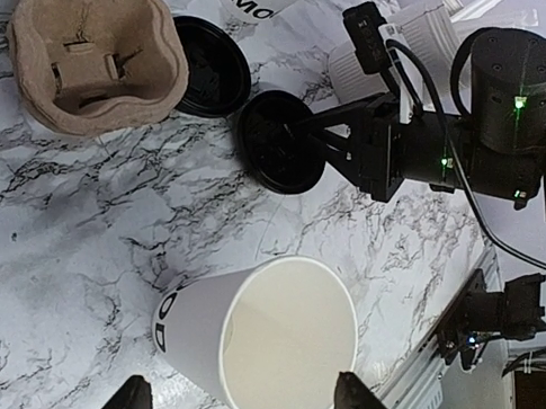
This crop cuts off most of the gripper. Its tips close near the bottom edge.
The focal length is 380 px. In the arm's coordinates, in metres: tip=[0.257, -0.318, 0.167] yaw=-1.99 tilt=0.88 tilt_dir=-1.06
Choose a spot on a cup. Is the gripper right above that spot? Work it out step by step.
Cup: pixel (273, 370)
Where the gripper would land: (96, 329)
Offset right in the picture ≈ 0.084 m
Offset up in the picture ≈ -0.021 m
Picture right, in the arm's axes = (cos(yaw), sin(yaw)) = (cos(-1.99), sin(-1.99)) = (-0.407, -0.913)
Picture up, in the arm's axes = (-sin(yaw), cos(yaw)) = (0.913, -0.407)
Move = offset right * picture right + offset up * picture up = 0.084 * (-0.407, -0.913) + (-0.021) * (0.913, -0.407) = (-0.053, -0.068) m
New position = tip + move = (0.257, -0.318) + (-0.053, -0.068) = (0.204, -0.386) m
Distance to move = sqrt((-0.053)^2 + (-0.068)^2) = 0.086 m
Lined up (within 0.02 m)? 0.086 >= 0.02, so no
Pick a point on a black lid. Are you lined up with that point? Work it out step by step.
Black lid: pixel (221, 79)
Where the gripper would land: (96, 329)
Offset right in the picture ≈ 0.089 m
Offset up in the picture ≈ 0.196 m
Picture right, in the arm's axes = (cos(yaw), sin(yaw)) = (cos(-1.99), sin(-1.99)) = (-0.407, -0.913)
Picture up, in the arm's axes = (-sin(yaw), cos(yaw)) = (0.913, -0.407)
Move = offset right * picture right + offset up * picture up = 0.089 * (-0.407, -0.913) + 0.196 * (0.913, -0.407) = (0.143, -0.161) m
New position = tip + move = (0.257, -0.318) + (0.143, -0.161) = (0.400, -0.479) m
Distance to move = sqrt(0.143^2 + (-0.161)^2) = 0.215 m
Lined up (within 0.02 m)? 0.215 >= 0.02, so no
